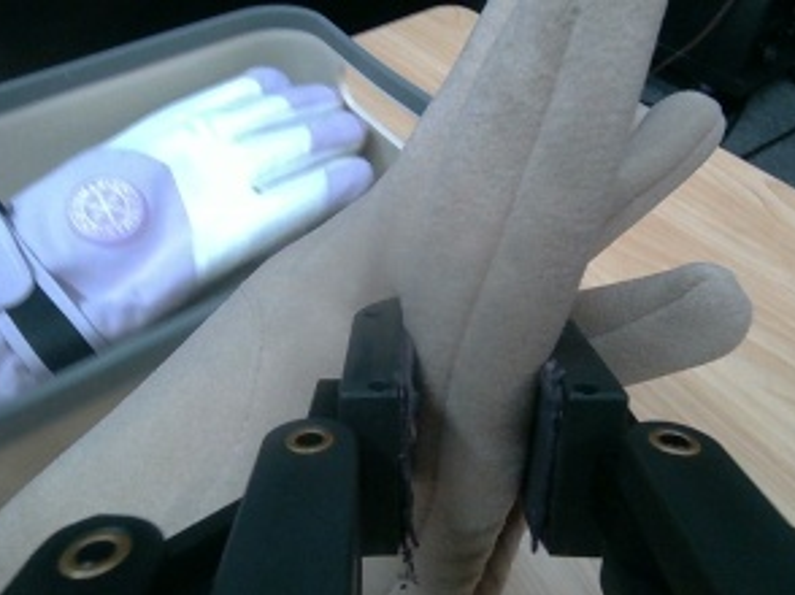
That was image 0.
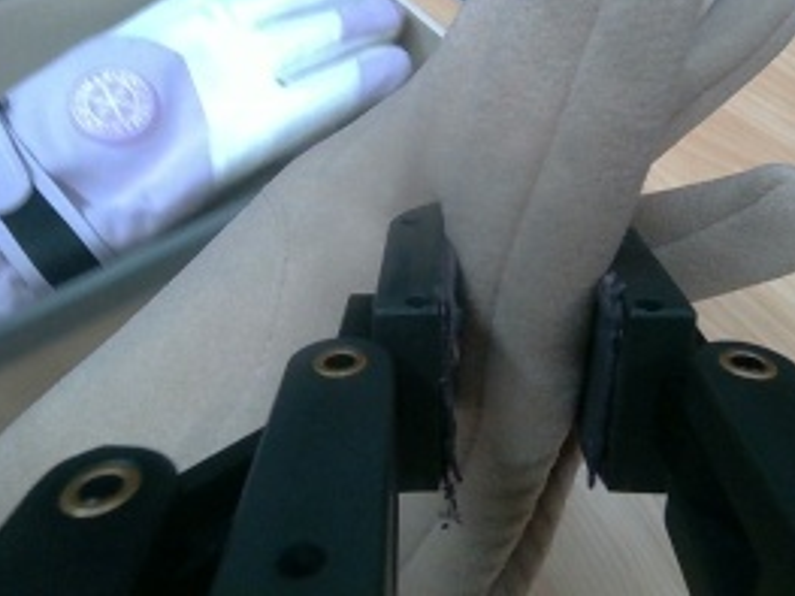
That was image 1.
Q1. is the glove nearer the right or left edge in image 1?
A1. right

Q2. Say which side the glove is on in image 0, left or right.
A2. right

